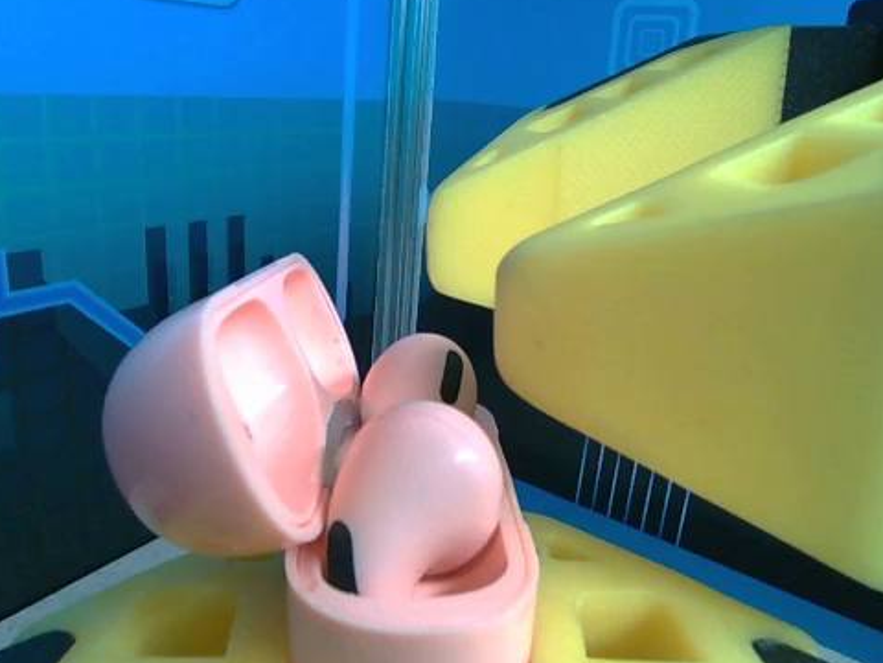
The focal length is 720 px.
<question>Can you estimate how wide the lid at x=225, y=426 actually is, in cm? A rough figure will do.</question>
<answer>roughly 3 centimeters</answer>
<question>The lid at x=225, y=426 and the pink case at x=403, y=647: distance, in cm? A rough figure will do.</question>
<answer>Straight line: 2 centimeters.</answer>
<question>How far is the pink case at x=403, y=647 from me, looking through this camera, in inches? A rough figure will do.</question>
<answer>Depth: 2 inches.</answer>
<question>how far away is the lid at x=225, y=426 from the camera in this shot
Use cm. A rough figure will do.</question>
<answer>Roughly 6 centimeters from the viewpoint.</answer>
